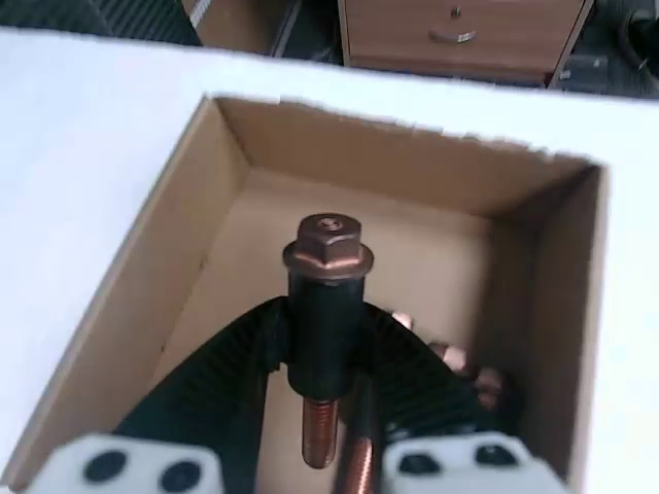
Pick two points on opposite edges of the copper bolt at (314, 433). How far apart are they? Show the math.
Real size: about 1.1 cm
Opposite edges: (303, 433), (336, 435)
Apparent size = sqrt((336 - 303)^2 + (435 - 433)^2) = 33 px
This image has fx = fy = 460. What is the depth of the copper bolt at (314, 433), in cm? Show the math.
Distance = focal length * real size / apparent size = 460 * 1.1 / 33 = 15.3 cm
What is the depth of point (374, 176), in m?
0.219
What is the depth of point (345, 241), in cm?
11.8
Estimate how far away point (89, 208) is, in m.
0.253
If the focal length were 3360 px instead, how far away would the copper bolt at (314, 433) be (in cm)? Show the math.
Distance = focal length * real size / apparent size = 3360 * 1.1 / 33 = 112.0 cm
